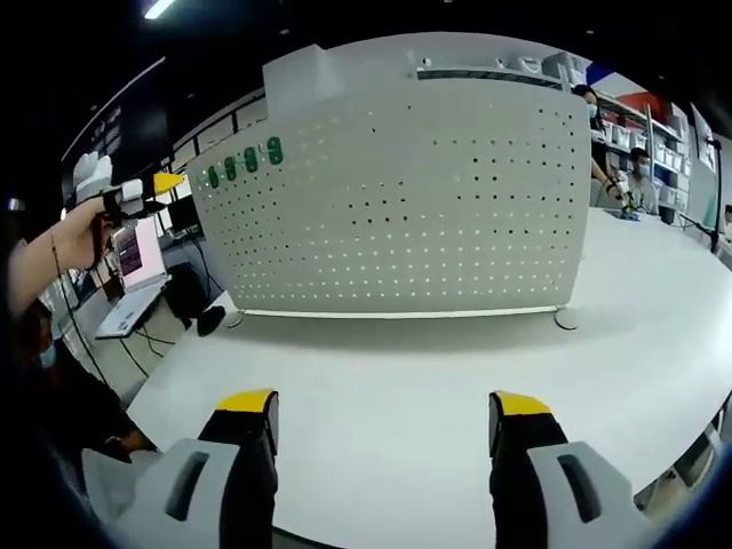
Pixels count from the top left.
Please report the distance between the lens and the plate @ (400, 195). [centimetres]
I'd say 31.6 centimetres.
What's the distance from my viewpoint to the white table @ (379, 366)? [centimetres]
Approximately 33.9 centimetres.
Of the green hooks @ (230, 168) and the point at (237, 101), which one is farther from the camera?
The point at (237, 101) is farther.
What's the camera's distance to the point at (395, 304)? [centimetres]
Close to 41.6 centimetres.
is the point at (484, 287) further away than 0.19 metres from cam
Yes
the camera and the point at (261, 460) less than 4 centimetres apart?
No
